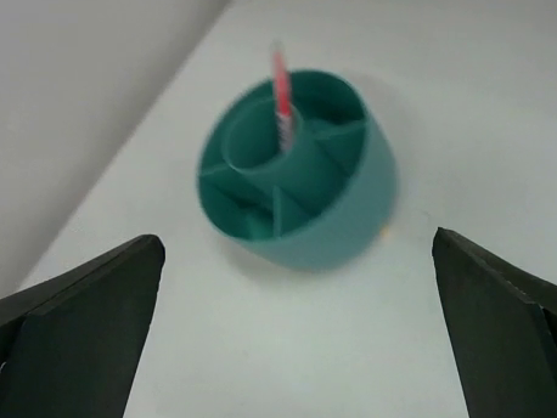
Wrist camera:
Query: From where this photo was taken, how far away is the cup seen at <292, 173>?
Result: 338 mm
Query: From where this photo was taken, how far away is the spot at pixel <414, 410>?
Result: 330 mm
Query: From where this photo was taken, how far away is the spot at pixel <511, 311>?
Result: 89 mm
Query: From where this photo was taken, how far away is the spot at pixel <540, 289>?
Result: 93 mm
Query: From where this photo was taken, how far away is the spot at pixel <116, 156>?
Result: 658 mm
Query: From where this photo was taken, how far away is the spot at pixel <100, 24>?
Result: 574 mm
